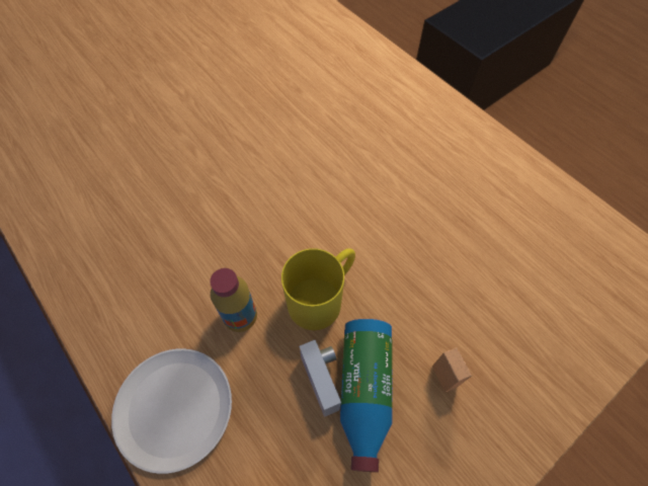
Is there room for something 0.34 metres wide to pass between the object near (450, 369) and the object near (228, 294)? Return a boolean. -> False
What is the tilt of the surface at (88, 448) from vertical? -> 0 deg
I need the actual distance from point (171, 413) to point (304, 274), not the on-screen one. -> 0.23 metres
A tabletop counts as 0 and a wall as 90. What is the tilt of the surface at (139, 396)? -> 1 deg
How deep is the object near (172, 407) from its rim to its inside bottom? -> 0.01 metres
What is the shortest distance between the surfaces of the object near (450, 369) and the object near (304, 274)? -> 0.13 metres
